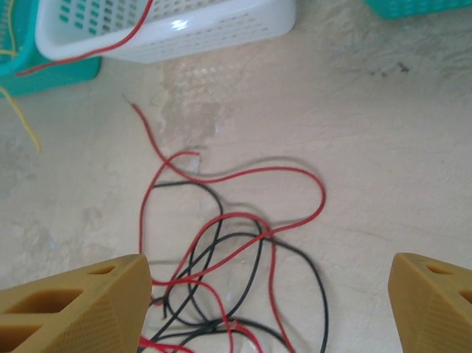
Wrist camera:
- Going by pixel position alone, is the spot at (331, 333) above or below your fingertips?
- Below
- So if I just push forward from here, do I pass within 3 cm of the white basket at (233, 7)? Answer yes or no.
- No
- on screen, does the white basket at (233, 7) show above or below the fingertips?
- Above
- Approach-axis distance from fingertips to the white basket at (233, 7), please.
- Approximately 6.9 in
